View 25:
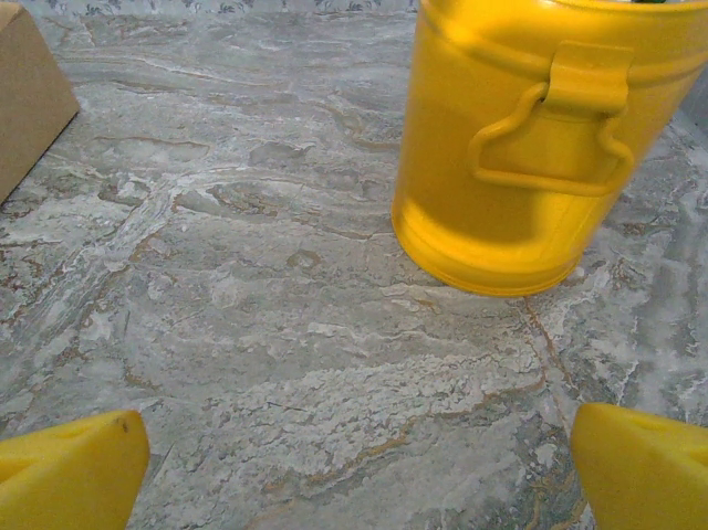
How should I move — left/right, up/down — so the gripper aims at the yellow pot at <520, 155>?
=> Needs 0.05 m to the right and 0.05 m up to point at the yellow pot at <520, 155>.
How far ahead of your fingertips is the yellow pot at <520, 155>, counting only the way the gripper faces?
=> Around 0.06 m forward.
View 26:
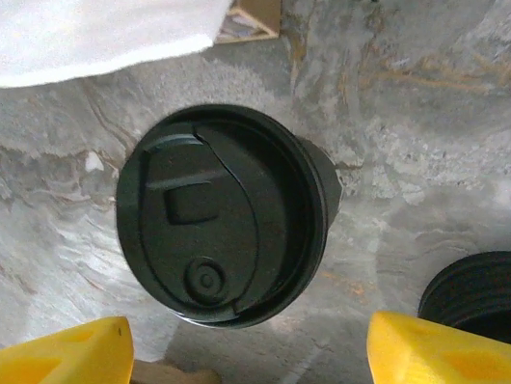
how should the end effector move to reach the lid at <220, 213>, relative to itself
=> Should be 0.01 m to the left, 0.01 m up and 0.05 m forward.
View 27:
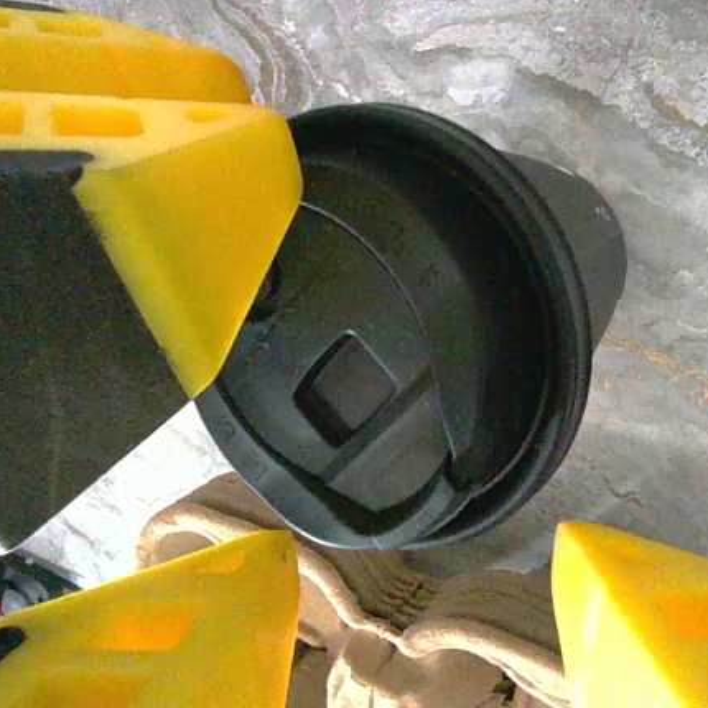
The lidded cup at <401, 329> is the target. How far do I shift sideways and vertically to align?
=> Translate 0.00 m to the left and 0.03 m up.
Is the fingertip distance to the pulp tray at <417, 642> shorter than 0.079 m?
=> no
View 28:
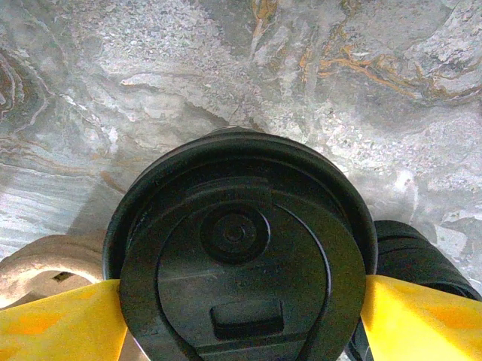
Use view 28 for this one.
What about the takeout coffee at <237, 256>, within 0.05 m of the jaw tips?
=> yes
